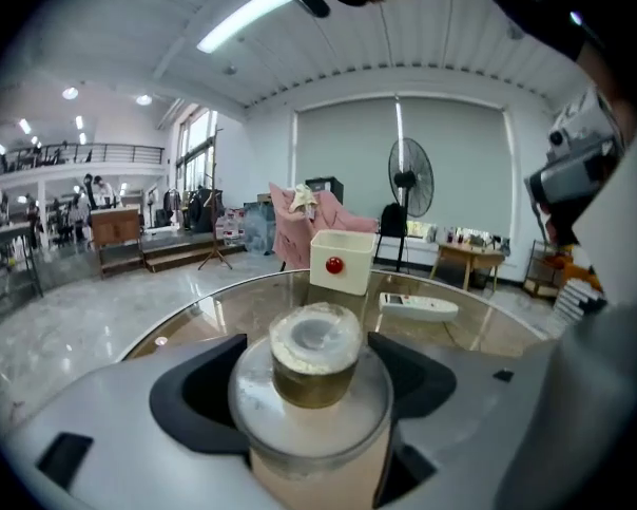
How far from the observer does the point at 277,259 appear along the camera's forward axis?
7.353 feet

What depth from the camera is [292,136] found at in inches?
97.55

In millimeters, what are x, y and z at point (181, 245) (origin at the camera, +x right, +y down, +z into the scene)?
(-1977, -145, 1871)

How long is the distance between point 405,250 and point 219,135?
4778 mm

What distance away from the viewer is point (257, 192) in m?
2.868

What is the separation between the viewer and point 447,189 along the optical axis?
6.185 ft

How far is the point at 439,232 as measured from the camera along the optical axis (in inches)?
76.33

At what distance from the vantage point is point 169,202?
4.246m

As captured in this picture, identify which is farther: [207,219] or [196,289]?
[207,219]

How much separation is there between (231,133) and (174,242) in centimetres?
278.9

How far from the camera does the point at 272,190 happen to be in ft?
3.943

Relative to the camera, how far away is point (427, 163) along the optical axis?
1.396m

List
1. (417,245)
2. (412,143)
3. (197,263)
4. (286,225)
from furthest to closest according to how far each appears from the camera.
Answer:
(417,245) → (197,263) → (412,143) → (286,225)

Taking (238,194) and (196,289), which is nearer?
(196,289)

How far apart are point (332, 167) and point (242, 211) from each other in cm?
173.2

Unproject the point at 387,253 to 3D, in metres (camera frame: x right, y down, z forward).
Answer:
(1.007, -0.017, 2.229)

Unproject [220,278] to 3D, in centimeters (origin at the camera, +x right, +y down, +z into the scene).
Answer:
(-98.4, 23.4, 144.2)

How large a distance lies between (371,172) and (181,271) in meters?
2.891

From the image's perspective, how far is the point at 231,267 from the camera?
1.694 metres

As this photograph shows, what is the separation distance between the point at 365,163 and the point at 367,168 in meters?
0.092

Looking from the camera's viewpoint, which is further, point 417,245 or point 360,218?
point 417,245

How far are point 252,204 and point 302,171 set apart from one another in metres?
1.054

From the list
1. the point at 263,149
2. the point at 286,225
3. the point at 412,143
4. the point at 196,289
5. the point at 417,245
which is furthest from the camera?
the point at 263,149
